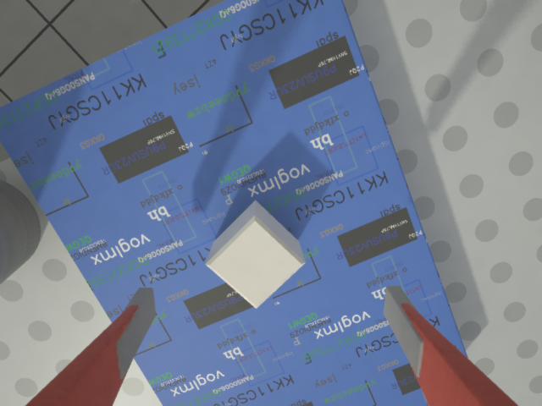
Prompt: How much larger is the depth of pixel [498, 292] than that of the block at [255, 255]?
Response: 2.8 inches

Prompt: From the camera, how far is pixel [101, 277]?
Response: 6.8 inches

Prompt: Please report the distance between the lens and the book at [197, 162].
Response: 6.4 inches

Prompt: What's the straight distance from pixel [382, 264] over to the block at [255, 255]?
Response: 2.8 inches

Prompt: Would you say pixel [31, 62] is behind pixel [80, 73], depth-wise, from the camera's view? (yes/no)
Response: Yes

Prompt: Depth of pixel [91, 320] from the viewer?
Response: 8.2 inches

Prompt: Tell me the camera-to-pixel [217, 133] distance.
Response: 6.3 inches

